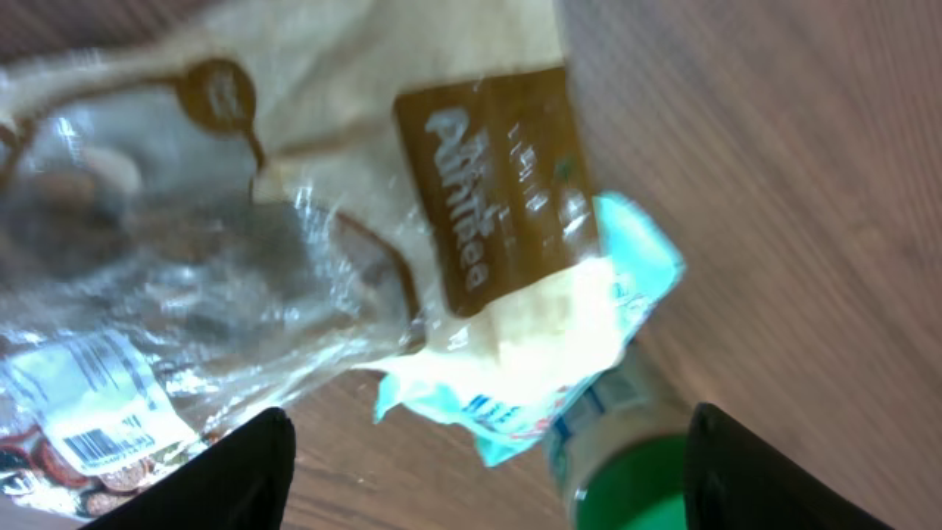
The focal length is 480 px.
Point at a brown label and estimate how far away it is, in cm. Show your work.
Pixel: (489, 130)
Edges: (477, 81), (528, 284)
Size in the image = √((528 − 477)² + (284 − 81)²) = 209 px
True size ≈ 6.9 cm
Depth = focal length × true size / size in the image = 480 × 6.9 / 209 = 15.8 cm
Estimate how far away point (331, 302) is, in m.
0.157
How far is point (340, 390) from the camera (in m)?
0.211
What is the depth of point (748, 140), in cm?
19.4
